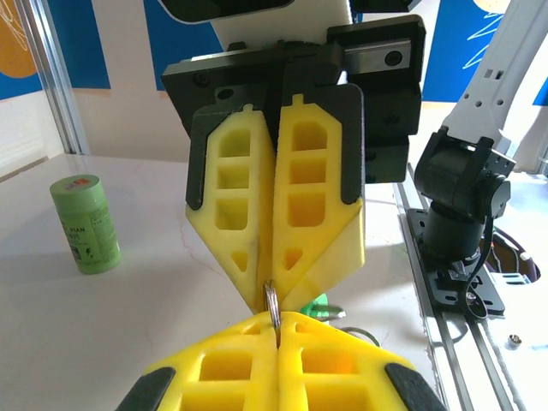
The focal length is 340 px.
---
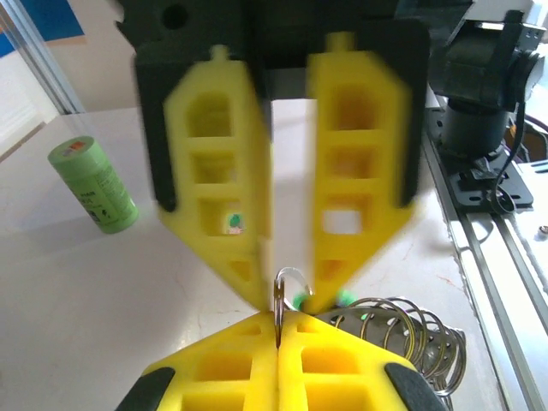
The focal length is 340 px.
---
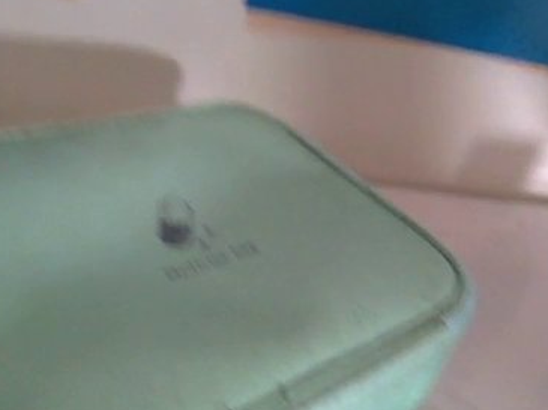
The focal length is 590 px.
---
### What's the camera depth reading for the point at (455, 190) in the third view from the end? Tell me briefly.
Roughly 13.3in.

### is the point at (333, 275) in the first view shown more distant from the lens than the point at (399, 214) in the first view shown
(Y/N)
N

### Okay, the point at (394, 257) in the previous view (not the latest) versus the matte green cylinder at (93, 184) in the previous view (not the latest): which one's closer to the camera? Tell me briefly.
The point at (394, 257) in the previous view (not the latest) is nearer the lens.

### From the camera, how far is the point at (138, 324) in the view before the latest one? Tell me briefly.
Maybe 12.0in.

